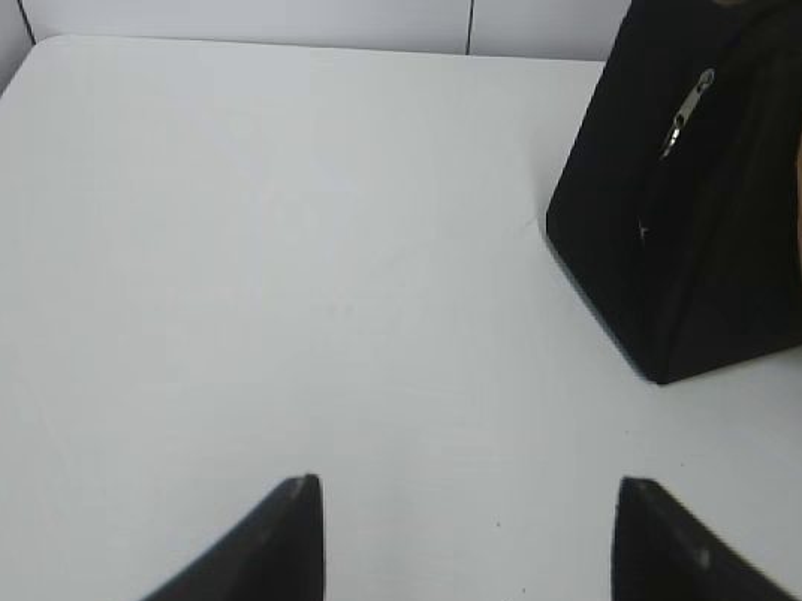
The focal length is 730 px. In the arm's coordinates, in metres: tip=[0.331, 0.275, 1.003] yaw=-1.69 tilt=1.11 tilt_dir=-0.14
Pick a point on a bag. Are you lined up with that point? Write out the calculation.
Bag: pixel (721, 193)
Where the gripper would land if lowered straight down: below the picture
Gap right in the picture ≈ 0.129 m
Gap up in the picture ≈ 0.232 m
Picture right, in the arm's axes = (cos(yaw), sin(yaw)) = (cos(-1.69), sin(-1.69)) = (-0.119, -0.993)
Picture up, in the arm's axes = (-sin(yaw), cos(yaw)) = (0.993, -0.119)
Move = gap right × picture right + gap up × picture up = 0.129 × (-0.119, -0.993) + 0.232 × (0.993, -0.119) = (0.215, -0.156) m
Goal = tip + move = (0.331, 0.275) + (0.215, -0.156) = (0.546, 0.119) m
Length of the move = √(0.215² + (-0.156)²) = 0.266 m
Lined up (within 0.02 m)? 0.266 ≥ 0.02, so no
